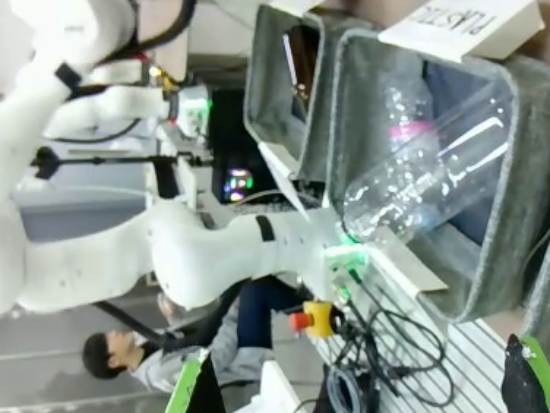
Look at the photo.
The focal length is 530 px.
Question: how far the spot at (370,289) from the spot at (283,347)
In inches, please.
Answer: approx. 55.6 inches

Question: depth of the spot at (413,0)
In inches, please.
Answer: approx. 22.6 inches

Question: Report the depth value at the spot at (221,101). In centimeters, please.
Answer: approx. 186.8 centimeters

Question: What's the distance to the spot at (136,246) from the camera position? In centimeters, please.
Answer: approx. 79.2 centimeters

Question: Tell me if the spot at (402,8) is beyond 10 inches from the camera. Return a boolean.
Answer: true

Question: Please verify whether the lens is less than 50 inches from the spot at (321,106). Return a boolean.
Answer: true

